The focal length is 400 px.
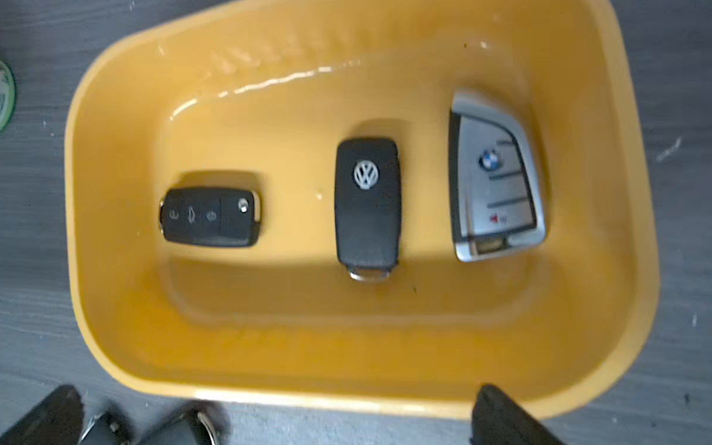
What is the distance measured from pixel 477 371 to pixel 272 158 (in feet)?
0.468

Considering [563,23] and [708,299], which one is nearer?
[563,23]

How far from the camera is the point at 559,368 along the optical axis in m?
0.160

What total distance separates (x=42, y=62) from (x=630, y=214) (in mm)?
382

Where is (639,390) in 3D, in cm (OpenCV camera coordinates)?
(12.0, 6.6, 20.5)

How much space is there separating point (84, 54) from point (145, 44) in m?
0.144

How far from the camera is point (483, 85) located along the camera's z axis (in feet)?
0.667

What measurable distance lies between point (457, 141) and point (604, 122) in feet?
0.195

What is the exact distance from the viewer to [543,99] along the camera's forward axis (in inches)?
7.61

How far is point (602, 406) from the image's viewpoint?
209 mm

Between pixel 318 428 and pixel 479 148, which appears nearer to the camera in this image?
pixel 479 148

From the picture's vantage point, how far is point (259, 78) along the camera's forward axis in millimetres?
221

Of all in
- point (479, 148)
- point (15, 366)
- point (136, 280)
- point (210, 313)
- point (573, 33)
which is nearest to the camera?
point (573, 33)

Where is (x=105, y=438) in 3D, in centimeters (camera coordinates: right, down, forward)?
(-16.8, 13.4, 25.5)

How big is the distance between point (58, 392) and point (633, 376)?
0.223 metres

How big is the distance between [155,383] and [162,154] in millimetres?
127

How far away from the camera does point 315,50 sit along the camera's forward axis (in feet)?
0.661

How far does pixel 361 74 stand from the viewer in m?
0.215

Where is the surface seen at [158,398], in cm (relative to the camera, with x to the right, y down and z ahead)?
(-13.5, 11.1, 26.3)

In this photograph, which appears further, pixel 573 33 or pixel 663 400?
pixel 663 400

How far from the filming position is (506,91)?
0.201 metres

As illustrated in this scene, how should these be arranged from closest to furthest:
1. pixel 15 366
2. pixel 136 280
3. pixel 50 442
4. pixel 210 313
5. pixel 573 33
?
1. pixel 50 442
2. pixel 573 33
3. pixel 136 280
4. pixel 210 313
5. pixel 15 366

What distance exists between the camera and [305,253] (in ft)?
0.750
